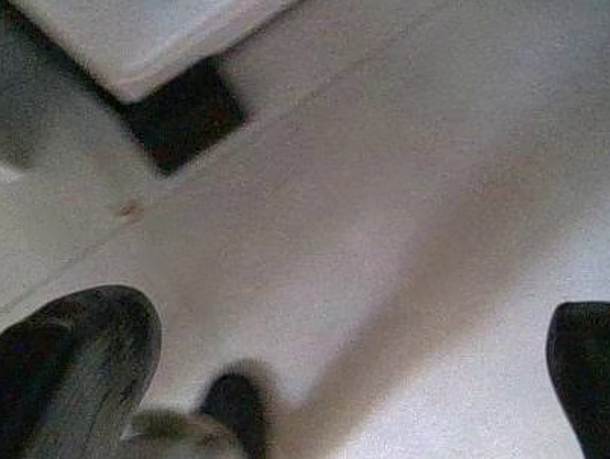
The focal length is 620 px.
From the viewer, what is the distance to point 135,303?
94 mm

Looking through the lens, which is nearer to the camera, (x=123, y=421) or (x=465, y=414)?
(x=123, y=421)

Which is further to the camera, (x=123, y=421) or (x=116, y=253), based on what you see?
(x=116, y=253)

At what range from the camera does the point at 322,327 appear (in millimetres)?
625

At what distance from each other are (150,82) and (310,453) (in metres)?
0.40

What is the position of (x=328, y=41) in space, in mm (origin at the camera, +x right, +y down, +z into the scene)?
(24, -191, 643)

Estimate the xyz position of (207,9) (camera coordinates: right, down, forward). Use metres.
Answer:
(-0.090, -0.202, 0.584)

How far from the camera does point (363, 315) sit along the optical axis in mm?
623

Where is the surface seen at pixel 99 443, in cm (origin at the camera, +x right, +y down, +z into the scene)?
(-2.8, 2.9, 8.3)

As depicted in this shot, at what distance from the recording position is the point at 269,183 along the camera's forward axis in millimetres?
638

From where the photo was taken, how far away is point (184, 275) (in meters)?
0.64

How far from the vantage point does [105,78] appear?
57.2 cm

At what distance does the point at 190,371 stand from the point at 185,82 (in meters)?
0.29

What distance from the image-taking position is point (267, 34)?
2.120ft

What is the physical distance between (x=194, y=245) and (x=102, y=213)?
0.10 metres

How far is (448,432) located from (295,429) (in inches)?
6.15

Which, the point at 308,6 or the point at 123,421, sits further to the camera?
the point at 308,6

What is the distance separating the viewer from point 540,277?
0.62 metres

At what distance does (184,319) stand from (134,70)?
9.81 inches

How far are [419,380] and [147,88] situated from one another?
39.7 cm

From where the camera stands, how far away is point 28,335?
0.07 m
